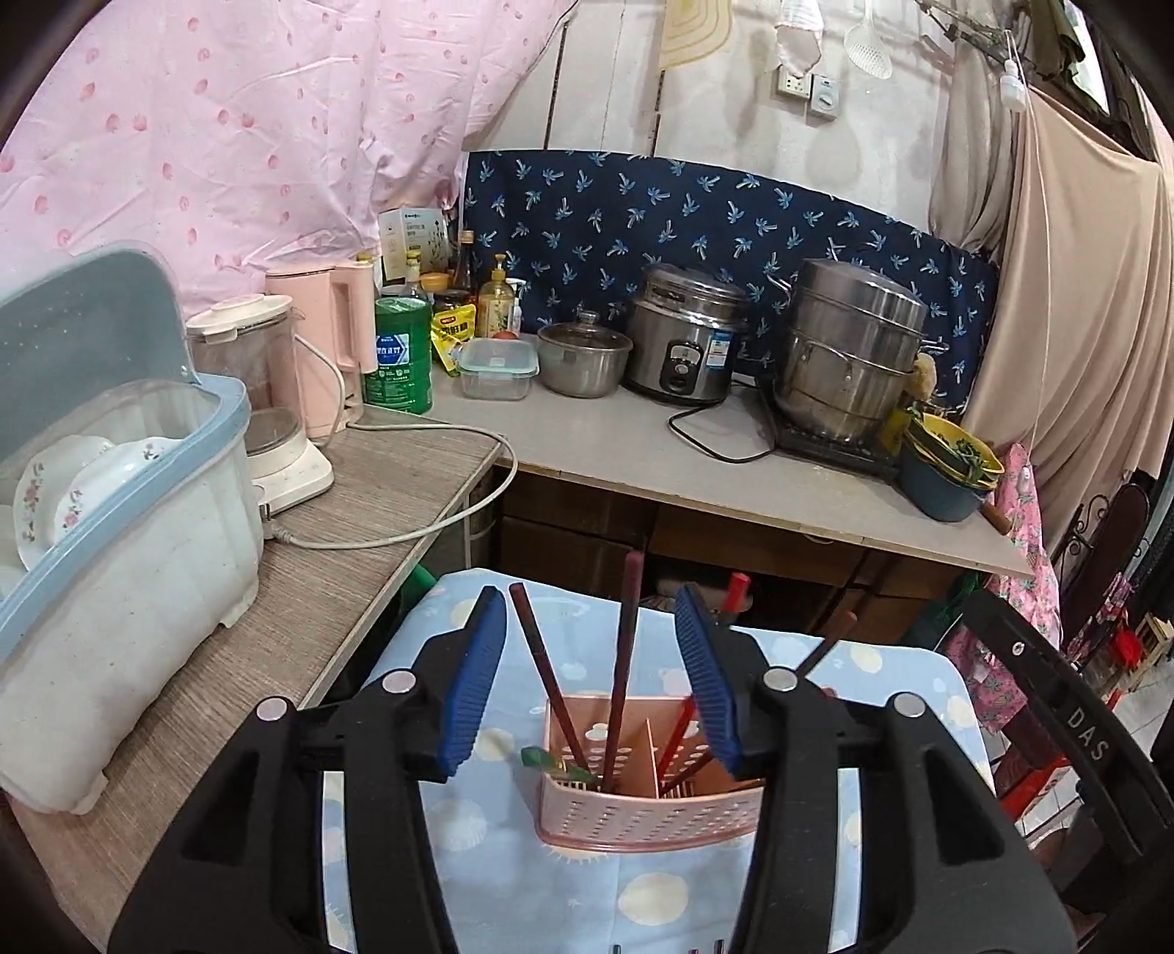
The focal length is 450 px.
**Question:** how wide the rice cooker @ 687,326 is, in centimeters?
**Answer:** 22 cm

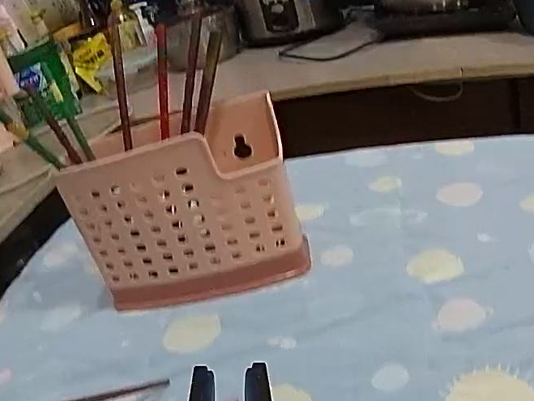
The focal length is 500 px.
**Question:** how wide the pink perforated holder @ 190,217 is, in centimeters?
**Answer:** 18 cm

